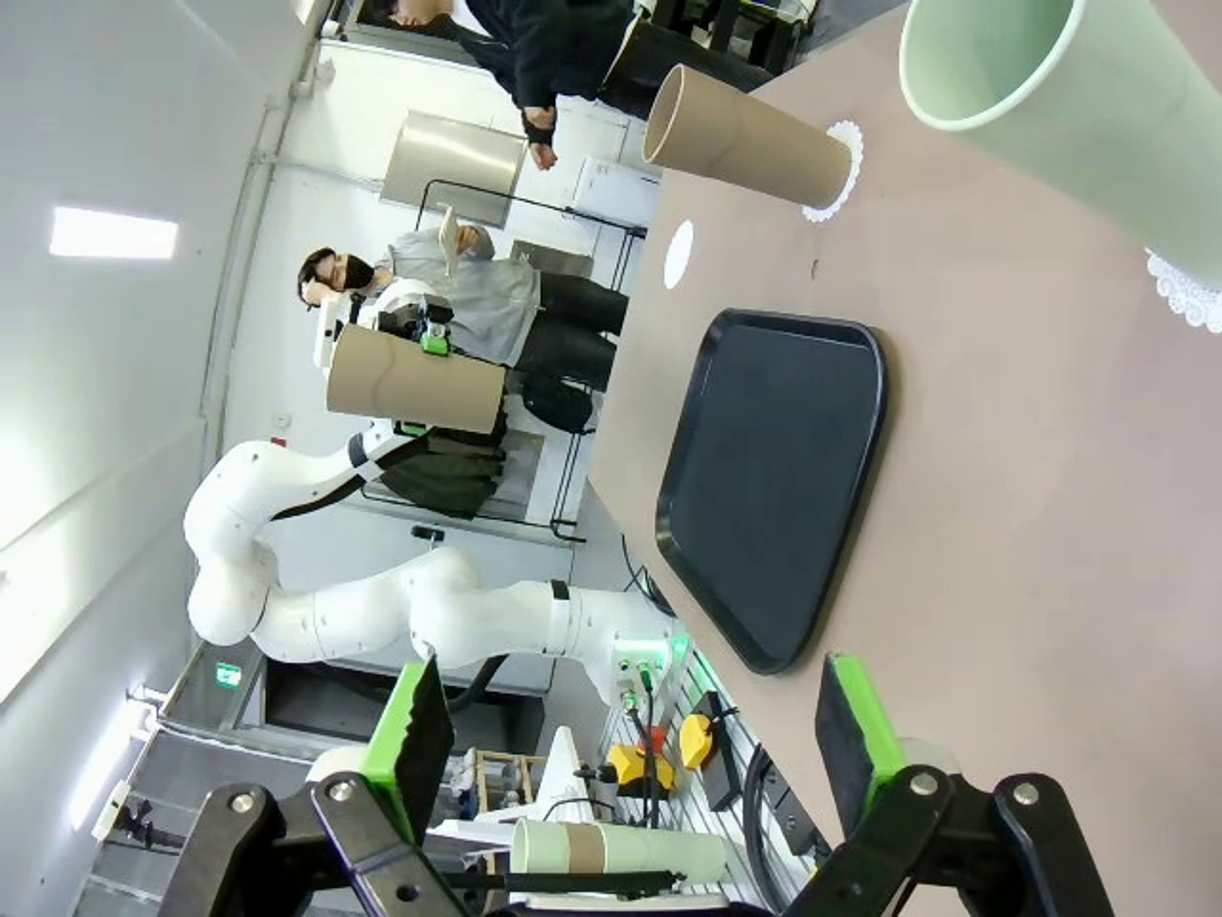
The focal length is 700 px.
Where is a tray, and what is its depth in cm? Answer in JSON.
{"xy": [778, 480], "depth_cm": 54.9}
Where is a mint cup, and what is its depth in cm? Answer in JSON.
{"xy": [1070, 115], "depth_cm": 13.8}
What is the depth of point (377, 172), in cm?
377.3
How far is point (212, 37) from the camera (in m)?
2.364
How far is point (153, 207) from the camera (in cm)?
246.6
